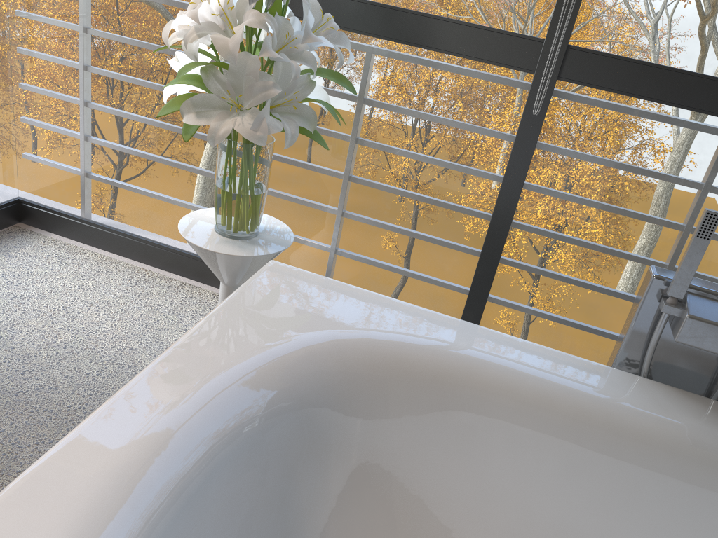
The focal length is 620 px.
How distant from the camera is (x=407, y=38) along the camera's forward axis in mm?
1786

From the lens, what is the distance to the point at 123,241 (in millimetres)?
2370

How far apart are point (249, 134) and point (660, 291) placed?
0.93 meters

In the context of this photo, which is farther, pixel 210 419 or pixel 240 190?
pixel 240 190

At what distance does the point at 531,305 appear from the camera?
3591 centimetres

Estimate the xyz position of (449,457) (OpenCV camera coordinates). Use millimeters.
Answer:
(184, 395, 1258)

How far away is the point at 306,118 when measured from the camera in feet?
4.82

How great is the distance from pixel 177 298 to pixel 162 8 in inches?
514

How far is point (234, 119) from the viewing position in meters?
1.37

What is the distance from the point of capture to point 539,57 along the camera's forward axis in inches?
66.2

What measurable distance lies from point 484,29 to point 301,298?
0.93 m

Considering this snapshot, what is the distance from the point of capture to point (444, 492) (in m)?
1.26

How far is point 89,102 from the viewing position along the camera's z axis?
6372 mm

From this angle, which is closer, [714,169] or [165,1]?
[714,169]

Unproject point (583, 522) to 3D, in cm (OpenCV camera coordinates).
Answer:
(44, 51, 121)

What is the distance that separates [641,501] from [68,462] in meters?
1.01

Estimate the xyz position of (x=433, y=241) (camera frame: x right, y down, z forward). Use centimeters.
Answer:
(61, -18, 511)

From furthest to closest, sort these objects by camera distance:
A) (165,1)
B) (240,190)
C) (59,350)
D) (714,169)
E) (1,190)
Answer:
1. (1,190)
2. (165,1)
3. (714,169)
4. (59,350)
5. (240,190)

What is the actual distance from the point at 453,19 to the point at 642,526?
4.37ft

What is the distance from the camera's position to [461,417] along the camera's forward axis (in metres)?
1.25

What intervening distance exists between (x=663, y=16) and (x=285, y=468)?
3.00 m

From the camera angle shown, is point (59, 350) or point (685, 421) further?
point (59, 350)

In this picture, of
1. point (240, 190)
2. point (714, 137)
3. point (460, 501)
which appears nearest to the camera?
point (460, 501)
